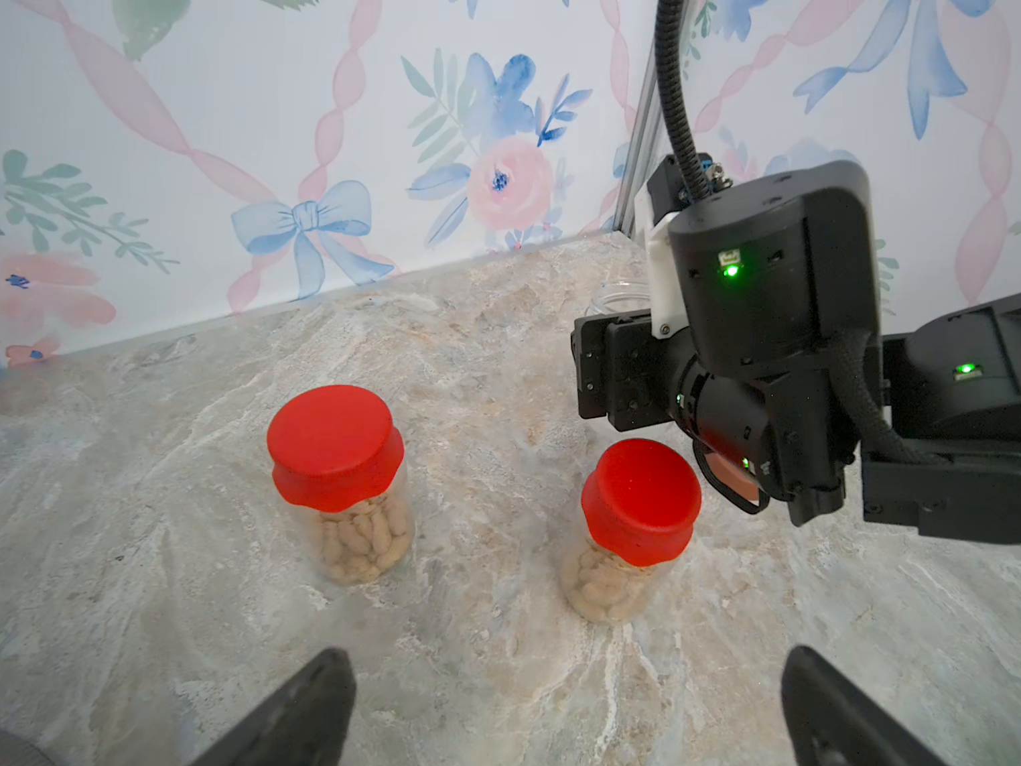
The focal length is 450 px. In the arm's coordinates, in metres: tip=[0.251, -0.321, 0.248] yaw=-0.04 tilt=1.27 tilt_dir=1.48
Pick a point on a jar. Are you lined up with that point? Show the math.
Jar: at (334, 442)
Spot straight below the gripper: below the image
Error right in the image ~ -0.114 m
Error up in the image ~ 0.132 m
Image right, in the arm's axes = (cos(yaw), sin(yaw)) = (cos(-0.04), sin(-0.04)) = (0.999, -0.040)
Image up, in the arm's axes = (-sin(yaw), cos(yaw)) = (0.040, 0.999)
Move = error right * image right + error up * image up = -0.114 * (0.999, -0.040) + 0.132 * (0.040, 0.999) = (-0.109, 0.136) m
Target = tip + move = (0.251, -0.321) + (-0.109, 0.136) = (0.142, -0.185) m
Length of the move = sqrt((-0.109)**2 + 0.136**2) = 0.174 m
Lined up (within 0.02 m)? 0.174 >= 0.02, so no
